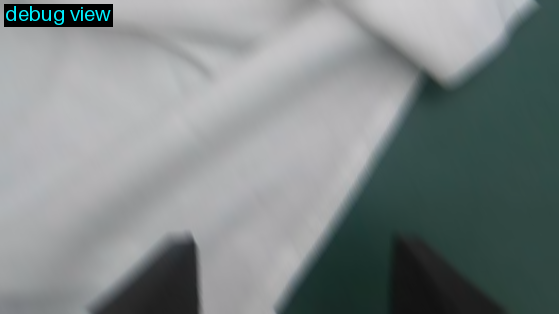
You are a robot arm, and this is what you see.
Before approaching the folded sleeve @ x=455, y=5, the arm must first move 6.8 centimetres to the right and 4.8 centimetres up.
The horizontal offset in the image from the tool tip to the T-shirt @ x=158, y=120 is 5.9 centimetres to the left.
